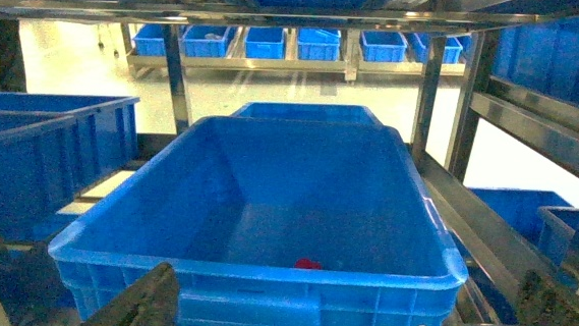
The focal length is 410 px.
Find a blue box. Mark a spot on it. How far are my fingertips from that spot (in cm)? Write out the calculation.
Where the fingertips would meet: at (342, 281), depth ≈ 10.1 cm
Blue box: at (244, 198), depth ≈ 75.1 cm
Forward = object depth − fingertip depth = 75.1 − 10.1 = 65.0 cm
Right of the fingertips ≈ -12.1 cm
Down from the fingertips ≈ -0.6 cm
Straight-line distance = √(forward² + right² + down²) = √(65.0² + (-12.1)² + (-0.6)²) = 66.1 cm
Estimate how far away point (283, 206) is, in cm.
74.7
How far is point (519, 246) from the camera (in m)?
0.608
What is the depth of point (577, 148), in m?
0.652
